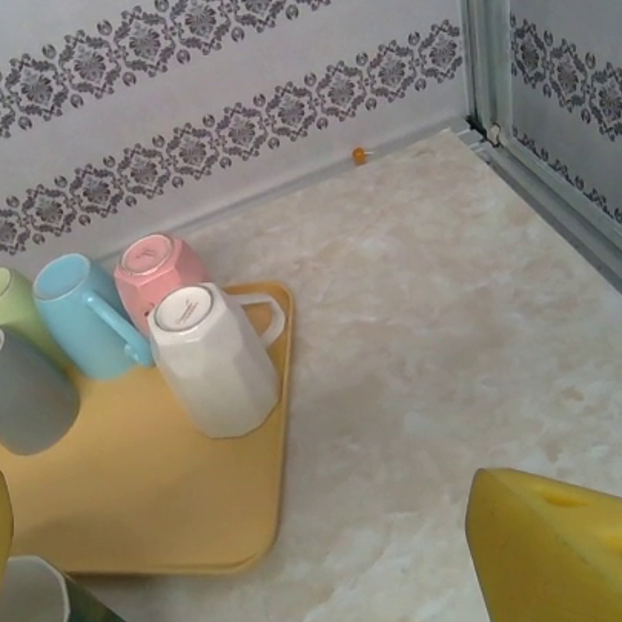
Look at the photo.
**In a top-bottom mirrored copy of this photo, which side shows the white mug at (x=209, y=352), right or left?**
Left

**If the image were flipped left-to-right, on which side of the grey tumbler would the pink mug at (x=158, y=264) be, right or left?**
Left

**Would the claim 'the grey tumbler sits to the left of the pink mug at (x=158, y=264) from the camera's view' be a mistake?**
No

